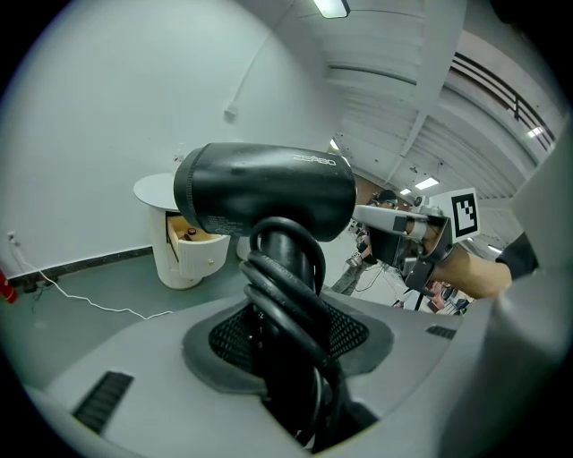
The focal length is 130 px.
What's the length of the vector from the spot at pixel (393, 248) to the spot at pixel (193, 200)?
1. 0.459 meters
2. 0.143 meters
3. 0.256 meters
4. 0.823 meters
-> 3
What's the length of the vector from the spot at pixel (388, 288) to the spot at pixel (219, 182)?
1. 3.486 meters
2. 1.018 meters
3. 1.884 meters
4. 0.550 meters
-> 1
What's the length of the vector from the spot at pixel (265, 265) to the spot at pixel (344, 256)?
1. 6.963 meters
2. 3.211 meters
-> 2
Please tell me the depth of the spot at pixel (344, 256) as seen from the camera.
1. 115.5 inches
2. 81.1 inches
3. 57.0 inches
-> 1
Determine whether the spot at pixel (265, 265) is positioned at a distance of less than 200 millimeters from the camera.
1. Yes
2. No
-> 1
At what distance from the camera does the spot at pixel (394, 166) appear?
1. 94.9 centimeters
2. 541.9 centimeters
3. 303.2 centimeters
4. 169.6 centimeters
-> 3
